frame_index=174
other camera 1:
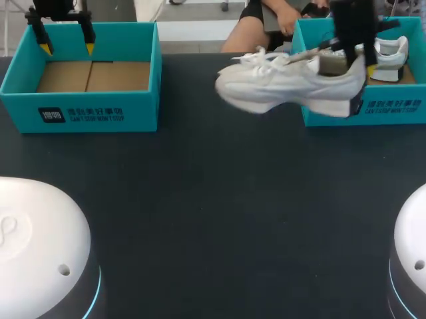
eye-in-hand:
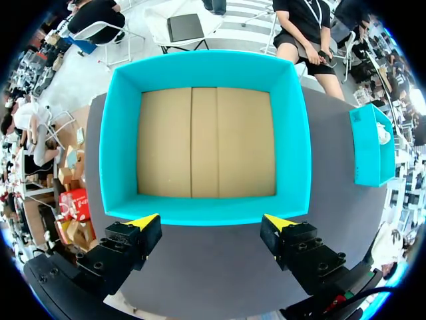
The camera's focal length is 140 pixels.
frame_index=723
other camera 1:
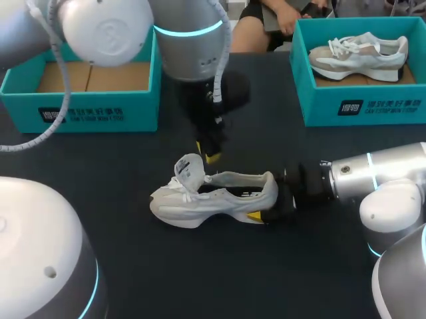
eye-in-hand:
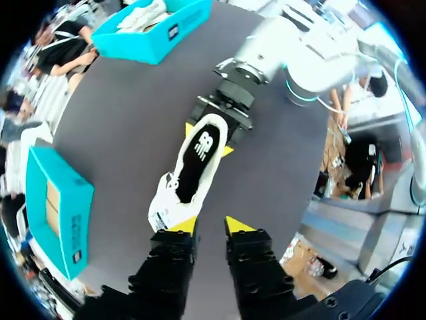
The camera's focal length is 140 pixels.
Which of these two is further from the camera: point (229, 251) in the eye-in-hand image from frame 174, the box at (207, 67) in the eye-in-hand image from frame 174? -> point (229, 251) in the eye-in-hand image from frame 174
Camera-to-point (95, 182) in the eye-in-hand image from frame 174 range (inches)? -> 13.0 in
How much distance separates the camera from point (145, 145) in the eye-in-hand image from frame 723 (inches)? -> 12.9 in
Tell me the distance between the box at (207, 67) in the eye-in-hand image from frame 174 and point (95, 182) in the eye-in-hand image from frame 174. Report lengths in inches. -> 17.8 in
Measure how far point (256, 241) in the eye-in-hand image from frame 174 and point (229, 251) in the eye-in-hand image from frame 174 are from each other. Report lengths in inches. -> 3.2 in
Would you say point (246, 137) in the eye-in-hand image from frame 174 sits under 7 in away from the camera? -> no
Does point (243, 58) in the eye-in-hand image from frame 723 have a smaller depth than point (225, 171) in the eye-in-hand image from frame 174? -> yes
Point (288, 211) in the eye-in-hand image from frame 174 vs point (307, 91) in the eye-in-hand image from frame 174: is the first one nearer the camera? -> yes
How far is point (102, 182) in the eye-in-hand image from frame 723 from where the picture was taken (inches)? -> 12.0 in
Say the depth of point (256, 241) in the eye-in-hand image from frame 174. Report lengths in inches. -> 13.3 in
